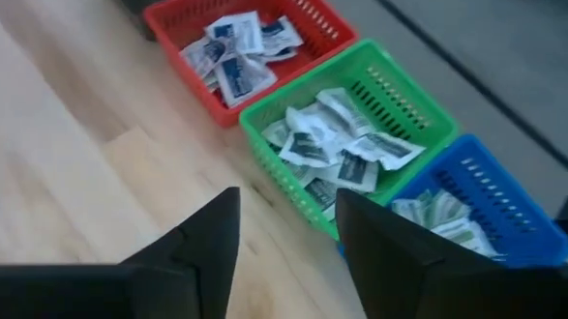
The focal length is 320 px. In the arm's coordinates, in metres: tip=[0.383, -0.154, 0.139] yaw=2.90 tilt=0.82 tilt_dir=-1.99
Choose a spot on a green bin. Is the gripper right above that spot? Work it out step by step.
Green bin: at (403, 106)
Spot straight below the gripper: (234, 252)
Offset right in the picture ≈ 0.145 m
Offset up in the picture ≈ 0.126 m
Picture right, in the arm's axes = (cos(yaw), sin(yaw)) = (cos(2.90), sin(2.90)) = (-0.971, 0.239)
Picture up, in the arm's axes = (-sin(yaw), cos(yaw)) = (-0.239, -0.971)
Move = offset right × picture right + offset up × picture up = 0.145 × (-0.971, 0.239) + 0.126 × (-0.239, -0.971) = (-0.171, -0.088) m
Goal = tip + move = (0.383, -0.154) + (-0.171, -0.088) = (0.212, -0.242) m
Length of the move = √((-0.171)² + (-0.088)²) = 0.192 m
Lined up (within 0.02 m)? 0.192 ≥ 0.02, so no
